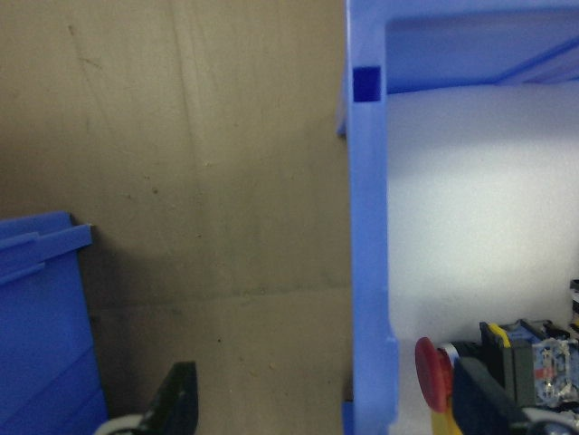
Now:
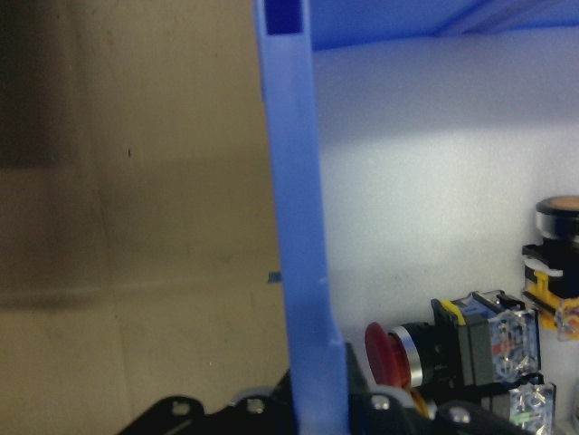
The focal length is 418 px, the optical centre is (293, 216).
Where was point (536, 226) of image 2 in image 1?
out of view
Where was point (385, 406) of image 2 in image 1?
on the gripper
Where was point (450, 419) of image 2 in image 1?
on the gripper
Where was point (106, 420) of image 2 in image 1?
out of view
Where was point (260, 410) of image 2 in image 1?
on the gripper
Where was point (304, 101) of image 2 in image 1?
moved
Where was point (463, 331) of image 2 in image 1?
moved
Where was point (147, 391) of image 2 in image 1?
out of view
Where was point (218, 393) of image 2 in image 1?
out of view
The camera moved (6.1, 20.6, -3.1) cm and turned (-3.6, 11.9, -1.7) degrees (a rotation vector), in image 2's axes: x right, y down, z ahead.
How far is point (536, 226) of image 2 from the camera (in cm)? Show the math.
In image 1: out of view, so can't triangulate
Depth ≈ 24.5 cm
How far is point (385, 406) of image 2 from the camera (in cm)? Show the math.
In image 1: it moves with the camera, so can't triangulate
Depth ≈ 11.1 cm
